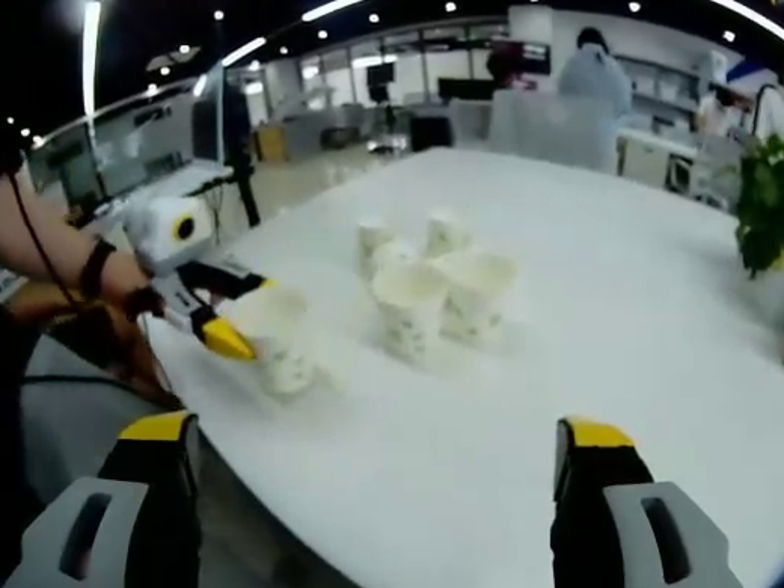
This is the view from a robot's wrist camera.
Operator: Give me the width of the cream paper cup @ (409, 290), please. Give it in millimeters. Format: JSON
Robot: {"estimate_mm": 56}
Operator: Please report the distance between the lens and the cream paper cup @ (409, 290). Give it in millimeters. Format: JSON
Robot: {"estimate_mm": 303}
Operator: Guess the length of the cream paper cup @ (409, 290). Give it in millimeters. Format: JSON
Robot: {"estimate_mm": 101}
